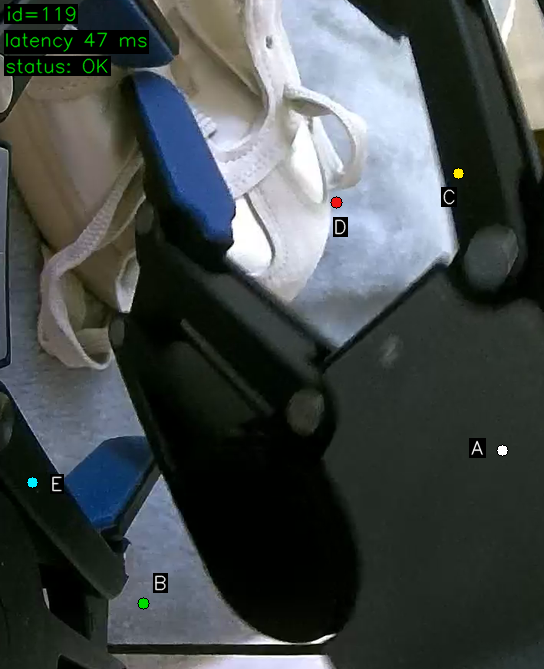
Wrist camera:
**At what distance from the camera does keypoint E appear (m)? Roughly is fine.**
Roughly 0.07 m from the viewpoint.

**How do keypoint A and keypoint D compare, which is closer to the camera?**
Keypoint A, I think.

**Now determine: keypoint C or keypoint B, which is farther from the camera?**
keypoint B

